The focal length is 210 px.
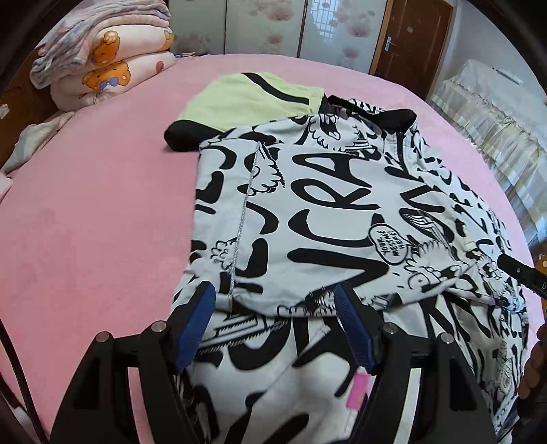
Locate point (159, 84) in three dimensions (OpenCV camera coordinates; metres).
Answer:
(-0.471, -0.614, 0.624)

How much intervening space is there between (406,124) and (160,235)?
57.3 centimetres

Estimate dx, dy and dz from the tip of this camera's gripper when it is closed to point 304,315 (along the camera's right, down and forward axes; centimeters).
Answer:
(2.7, 3.7, 4.4)

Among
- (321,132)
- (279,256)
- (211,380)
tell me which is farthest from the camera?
(321,132)

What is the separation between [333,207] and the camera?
0.243 meters

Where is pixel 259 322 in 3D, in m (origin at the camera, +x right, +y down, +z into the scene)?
(-0.012, 0.081, 0.179)

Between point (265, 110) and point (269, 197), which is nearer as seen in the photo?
point (269, 197)

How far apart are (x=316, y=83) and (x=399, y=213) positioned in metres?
0.722

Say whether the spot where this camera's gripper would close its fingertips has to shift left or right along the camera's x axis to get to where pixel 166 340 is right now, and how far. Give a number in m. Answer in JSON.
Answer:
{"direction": "left", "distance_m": 0.041}

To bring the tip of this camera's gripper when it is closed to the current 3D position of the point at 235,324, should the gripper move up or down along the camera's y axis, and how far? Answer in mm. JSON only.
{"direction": "down", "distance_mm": 48}

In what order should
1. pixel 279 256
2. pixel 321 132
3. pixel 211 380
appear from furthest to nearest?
pixel 321 132, pixel 279 256, pixel 211 380

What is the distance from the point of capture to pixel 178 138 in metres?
0.301

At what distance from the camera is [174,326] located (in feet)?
0.244

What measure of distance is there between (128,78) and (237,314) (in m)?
1.042

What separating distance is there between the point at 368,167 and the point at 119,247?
1.168 ft

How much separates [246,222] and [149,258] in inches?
4.57

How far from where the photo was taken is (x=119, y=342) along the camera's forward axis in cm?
6.2

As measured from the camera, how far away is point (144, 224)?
0.232 meters

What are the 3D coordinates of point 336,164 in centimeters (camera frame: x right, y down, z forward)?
(9.1, -9.7, 28.2)

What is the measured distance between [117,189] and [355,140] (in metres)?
0.406

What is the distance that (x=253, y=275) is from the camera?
0.183 metres

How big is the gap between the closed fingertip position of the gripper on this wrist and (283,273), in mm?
59

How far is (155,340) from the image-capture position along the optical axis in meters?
0.064

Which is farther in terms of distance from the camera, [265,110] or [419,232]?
[265,110]

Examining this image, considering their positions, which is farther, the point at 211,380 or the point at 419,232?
the point at 419,232

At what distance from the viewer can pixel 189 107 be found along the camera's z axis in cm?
33.3

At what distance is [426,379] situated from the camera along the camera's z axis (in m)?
0.052
